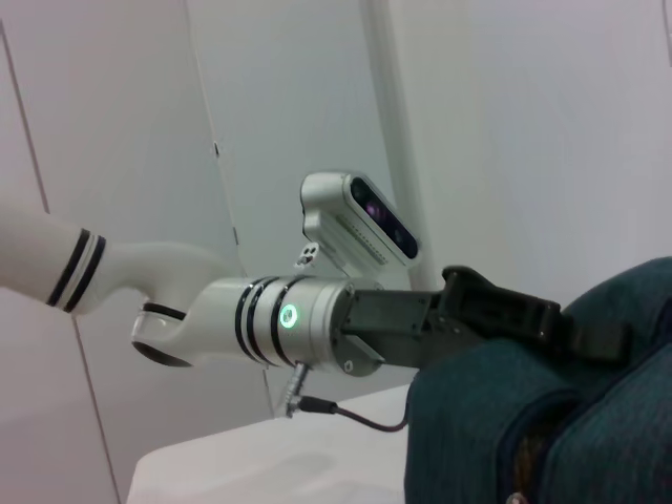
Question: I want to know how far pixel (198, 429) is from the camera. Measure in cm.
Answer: around 151.0cm

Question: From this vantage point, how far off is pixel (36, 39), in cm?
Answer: around 144.5cm

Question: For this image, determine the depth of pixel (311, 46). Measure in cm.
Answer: around 143.5cm

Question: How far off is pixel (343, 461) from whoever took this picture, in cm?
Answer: around 57.4cm

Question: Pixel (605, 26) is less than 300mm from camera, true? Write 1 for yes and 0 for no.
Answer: 0

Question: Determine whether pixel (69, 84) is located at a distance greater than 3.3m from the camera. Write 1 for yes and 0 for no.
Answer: 0

